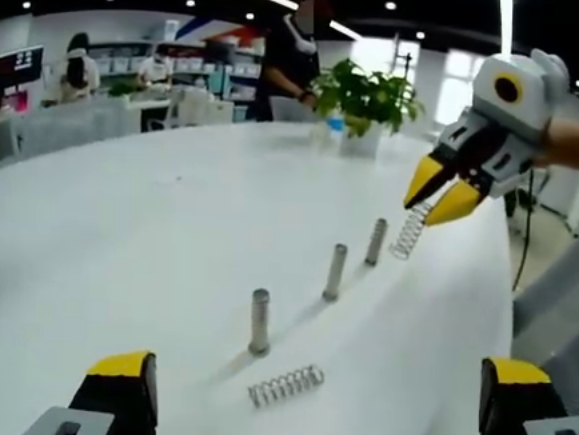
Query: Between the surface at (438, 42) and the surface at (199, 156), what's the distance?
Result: 512 cm
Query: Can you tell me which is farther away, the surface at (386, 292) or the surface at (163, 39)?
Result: the surface at (163, 39)
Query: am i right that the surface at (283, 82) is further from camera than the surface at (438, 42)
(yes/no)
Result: no
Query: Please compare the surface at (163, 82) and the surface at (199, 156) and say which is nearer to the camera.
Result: the surface at (199, 156)
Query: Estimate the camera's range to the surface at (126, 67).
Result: 357 cm
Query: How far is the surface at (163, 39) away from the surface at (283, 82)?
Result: 410 cm
